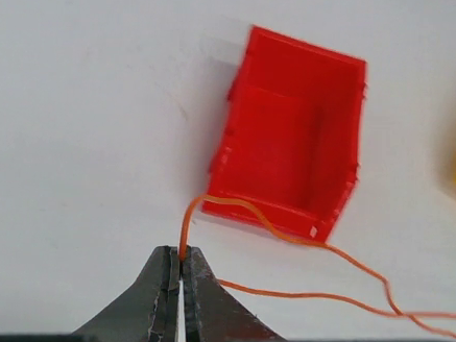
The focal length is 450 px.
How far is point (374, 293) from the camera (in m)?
0.430
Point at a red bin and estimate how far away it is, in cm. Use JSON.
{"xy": [284, 161], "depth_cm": 46.6}
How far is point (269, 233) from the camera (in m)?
0.438
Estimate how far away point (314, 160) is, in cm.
46.8
